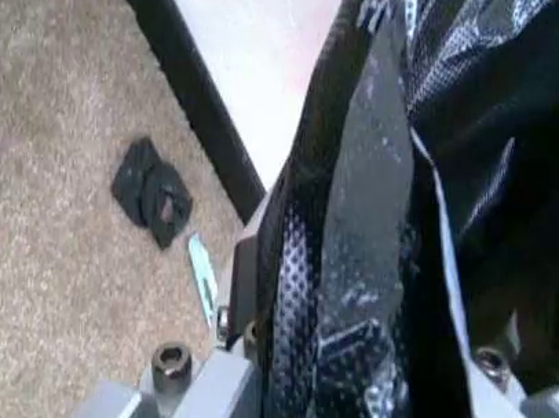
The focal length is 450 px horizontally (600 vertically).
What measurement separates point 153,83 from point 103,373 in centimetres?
21.1

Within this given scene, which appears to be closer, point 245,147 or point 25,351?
point 25,351

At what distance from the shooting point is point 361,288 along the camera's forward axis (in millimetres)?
77

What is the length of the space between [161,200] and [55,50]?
0.453 feet

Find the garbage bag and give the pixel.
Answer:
(468,102)

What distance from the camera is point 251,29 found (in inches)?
15.30

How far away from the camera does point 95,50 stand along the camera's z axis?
0.386 m

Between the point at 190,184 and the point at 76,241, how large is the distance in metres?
0.136

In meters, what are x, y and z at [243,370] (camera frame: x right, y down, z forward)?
(-0.007, 0.023, 0.083)

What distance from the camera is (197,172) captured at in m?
0.480

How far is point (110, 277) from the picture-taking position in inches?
15.39

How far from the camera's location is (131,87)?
0.414 metres

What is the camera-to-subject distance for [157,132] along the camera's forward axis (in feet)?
1.438

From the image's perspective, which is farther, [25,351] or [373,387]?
[25,351]

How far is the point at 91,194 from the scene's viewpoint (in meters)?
0.379

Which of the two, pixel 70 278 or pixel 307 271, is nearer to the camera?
pixel 307 271

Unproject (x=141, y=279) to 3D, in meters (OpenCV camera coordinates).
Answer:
(-0.133, 0.051, 0.418)

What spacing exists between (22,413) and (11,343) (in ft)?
0.138
